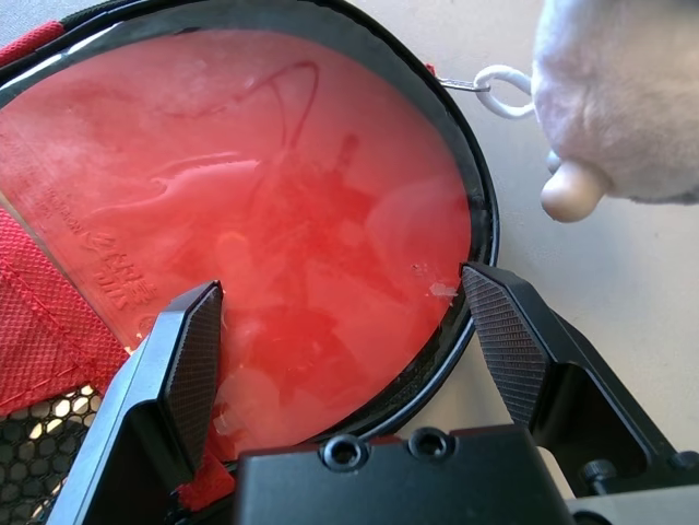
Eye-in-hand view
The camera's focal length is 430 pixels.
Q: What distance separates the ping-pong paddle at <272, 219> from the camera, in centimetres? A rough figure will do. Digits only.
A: 14
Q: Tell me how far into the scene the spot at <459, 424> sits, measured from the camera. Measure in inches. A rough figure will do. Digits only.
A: 5
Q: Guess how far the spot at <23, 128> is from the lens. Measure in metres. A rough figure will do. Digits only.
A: 0.13
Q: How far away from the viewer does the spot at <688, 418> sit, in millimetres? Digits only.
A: 154
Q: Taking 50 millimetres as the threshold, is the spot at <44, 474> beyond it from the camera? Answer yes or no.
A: Yes.
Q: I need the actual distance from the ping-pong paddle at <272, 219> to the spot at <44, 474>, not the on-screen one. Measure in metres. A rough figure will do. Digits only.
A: 0.09
